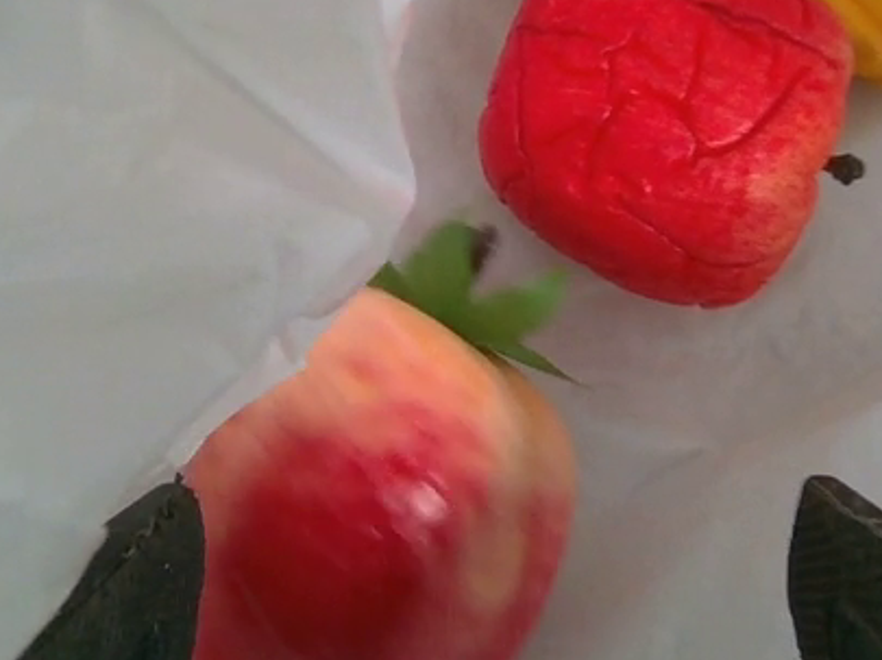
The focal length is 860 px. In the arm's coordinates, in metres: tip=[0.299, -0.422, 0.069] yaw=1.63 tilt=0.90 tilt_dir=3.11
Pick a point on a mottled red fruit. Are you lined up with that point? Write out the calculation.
Mottled red fruit: pixel (708, 190)
Spot straight below the gripper: (460, 556)
Error right in the picture ~ 0.037 m
Error up in the picture ~ 0.054 m
Picture right, in the arm's axes = (cos(yaw), sin(yaw)) = (cos(1.63), sin(1.63)) = (-0.059, 0.998)
Picture up, in the arm's axes = (-sin(yaw), cos(yaw)) = (-0.998, -0.059)
Move = error right * picture right + error up * picture up = 0.037 * (-0.059, 0.998) + 0.054 * (-0.998, -0.059) = (-0.056, 0.034) m
New position = tip + move = (0.299, -0.422) + (-0.056, 0.034) = (0.243, -0.388) m
Length of the move = sqrt((-0.056)**2 + 0.034**2) = 0.066 m
Lined up (within 0.02 m)? 0.066 >= 0.02, so no
